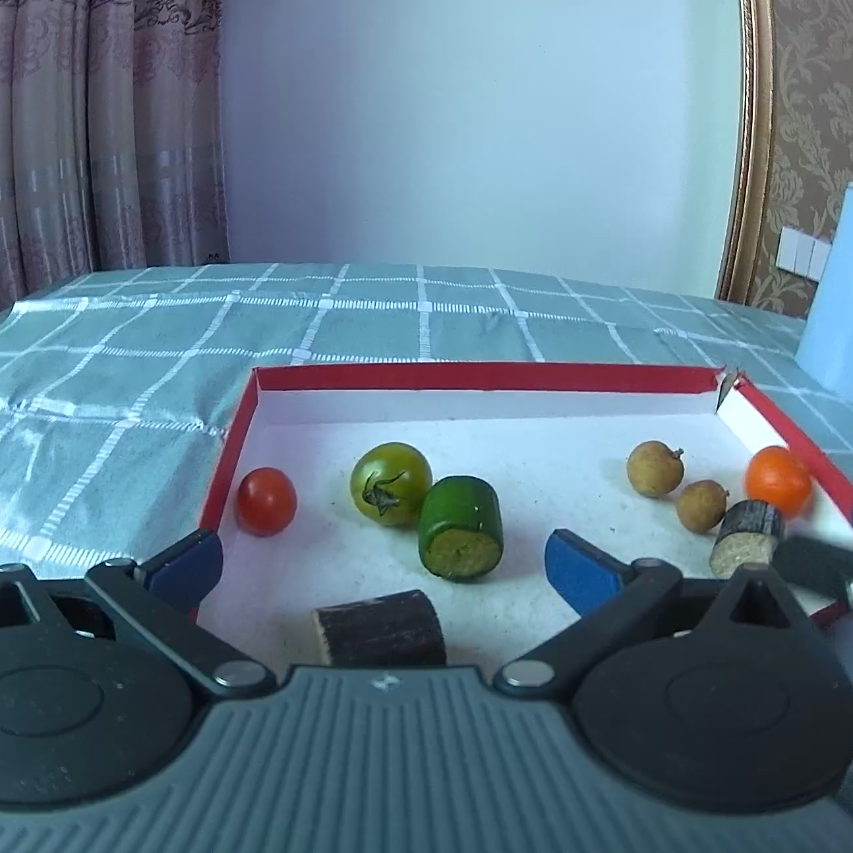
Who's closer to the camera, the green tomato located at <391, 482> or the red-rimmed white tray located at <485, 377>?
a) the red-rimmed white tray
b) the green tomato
b)
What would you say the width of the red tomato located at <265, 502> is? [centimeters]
3 centimeters
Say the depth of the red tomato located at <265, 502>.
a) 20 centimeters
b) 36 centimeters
a)
